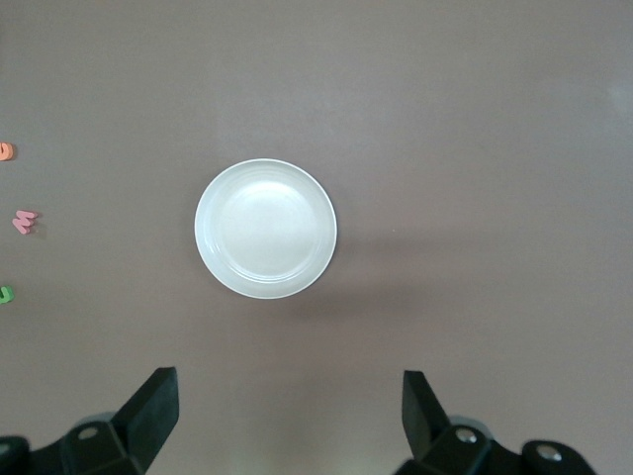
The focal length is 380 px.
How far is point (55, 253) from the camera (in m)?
0.57
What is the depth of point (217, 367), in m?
0.59
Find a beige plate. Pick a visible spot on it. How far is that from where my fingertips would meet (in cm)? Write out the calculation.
Where the fingertips would meet: pixel (293, 378), depth ~ 16.4 cm
Beige plate: pixel (266, 229), depth ~ 55.2 cm
Forward = object depth - fingertip depth = 55.2 - 16.4 = 38.8 cm
Right of the fingertips ~ -6.5 cm
Down from the fingertips ~ -7.4 cm
Straight-line distance = sqrt(forward**2 + right**2 + down**2) = sqrt(38.8**2 + (-6.5)**2 + (-7.4)**2) = 40.0 cm
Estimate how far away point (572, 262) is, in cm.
55.6
